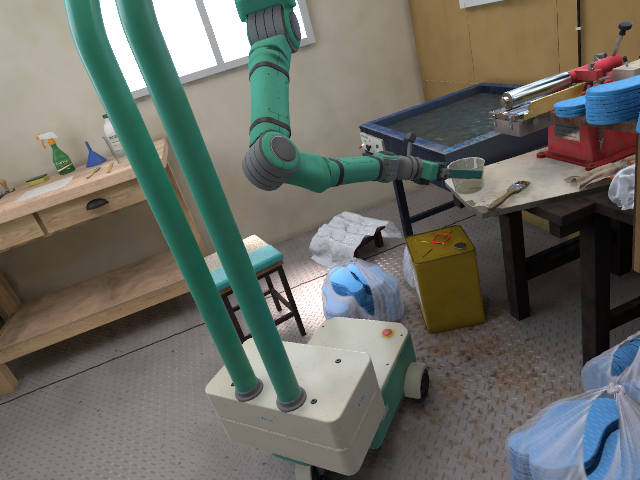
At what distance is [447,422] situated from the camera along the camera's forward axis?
145.9 cm

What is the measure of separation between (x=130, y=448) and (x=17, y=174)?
65.73 inches

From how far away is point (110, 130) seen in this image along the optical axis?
93.77 inches

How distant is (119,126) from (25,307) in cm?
225.4

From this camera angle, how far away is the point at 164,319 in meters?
2.552

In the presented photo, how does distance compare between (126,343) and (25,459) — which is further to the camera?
(126,343)

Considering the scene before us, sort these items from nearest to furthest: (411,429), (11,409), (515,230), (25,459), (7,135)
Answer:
(411,429) < (515,230) < (25,459) < (11,409) < (7,135)

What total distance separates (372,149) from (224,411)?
1344 millimetres

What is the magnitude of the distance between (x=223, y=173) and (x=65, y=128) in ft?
2.897

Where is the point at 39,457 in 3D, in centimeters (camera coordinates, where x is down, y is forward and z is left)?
(88.2, 183.1, 113.7)

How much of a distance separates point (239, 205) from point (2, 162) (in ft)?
4.268

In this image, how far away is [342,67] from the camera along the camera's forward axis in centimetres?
278.0

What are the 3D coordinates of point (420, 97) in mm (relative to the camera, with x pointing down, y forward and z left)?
(-945, 2993, -666)

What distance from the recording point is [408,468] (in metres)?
1.353

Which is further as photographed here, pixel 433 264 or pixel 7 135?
pixel 7 135

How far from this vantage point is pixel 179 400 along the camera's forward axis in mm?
1908

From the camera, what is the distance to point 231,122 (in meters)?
2.708

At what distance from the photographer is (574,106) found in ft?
3.108

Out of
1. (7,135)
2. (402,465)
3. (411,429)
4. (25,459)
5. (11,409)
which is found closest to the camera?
(402,465)

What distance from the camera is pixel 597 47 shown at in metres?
1.643

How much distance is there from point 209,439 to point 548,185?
1436mm

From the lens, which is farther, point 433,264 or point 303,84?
point 303,84

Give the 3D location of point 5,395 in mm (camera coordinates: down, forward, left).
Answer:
(794, 2305, 1605)
